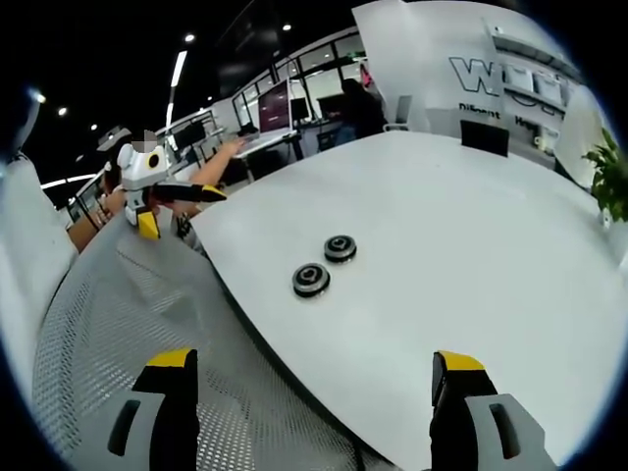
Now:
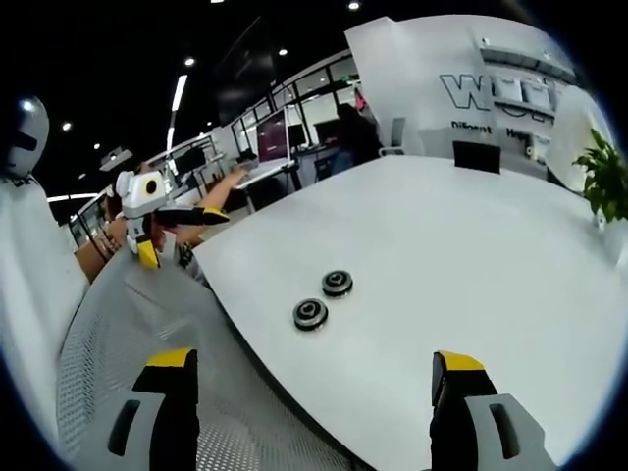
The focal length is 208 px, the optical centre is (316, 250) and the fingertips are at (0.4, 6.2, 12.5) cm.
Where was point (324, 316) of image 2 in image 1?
[326, 282]
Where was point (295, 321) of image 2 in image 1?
[295, 287]
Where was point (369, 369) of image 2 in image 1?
[373, 341]
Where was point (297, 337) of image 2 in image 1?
[297, 303]
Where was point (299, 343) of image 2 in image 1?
[299, 311]
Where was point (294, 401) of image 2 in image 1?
[293, 375]
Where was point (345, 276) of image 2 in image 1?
[349, 241]
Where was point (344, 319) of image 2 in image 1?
[347, 287]
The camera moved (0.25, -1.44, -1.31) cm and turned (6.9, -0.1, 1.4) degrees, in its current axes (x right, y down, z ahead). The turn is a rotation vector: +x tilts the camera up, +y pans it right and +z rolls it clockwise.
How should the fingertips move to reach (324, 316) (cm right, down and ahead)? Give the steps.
Match in image 1: (326, 282)
Lens distortion: small
With the camera's turn undone = (326, 282) rotated by (-6.9, 0.1, -1.4) degrees = (328, 308)
Disparity in y = 308 - 316 = -8 px, too small to triangulate
Depth ≈ 24.3 cm
Right of the camera ≈ 1.1 cm
Down from the camera ≈ 8.1 cm
From the fingertips = (right, down, depth) - fingertips = (1.1, 8.1, 24.3) - (0.4, 6.2, 12.5) = (0.7, 1.9, 11.8) cm
If I closed now, would that point be between the fingertips? no
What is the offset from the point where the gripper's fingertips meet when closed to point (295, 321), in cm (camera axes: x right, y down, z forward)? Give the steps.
Match in image 1: (295, 287)
Lens distortion: small
With the camera's turn undone = (295, 287) rotated by (-6.9, 0.1, -1.4) degrees = (296, 314)
Disparity in y = 314 - 321 = -7 px, too small to triangulate
Depth ≈ 24.6 cm
Right of the camera ≈ -2.5 cm
Down from the camera ≈ 8.8 cm
From the fingertips = (right, down, depth) - fingertips = (-2.5, 8.8, 24.6) - (0.4, 6.2, 12.5) = (-2.9, 2.6, 12.1) cm
If I closed now, would that point be between the fingertips? no
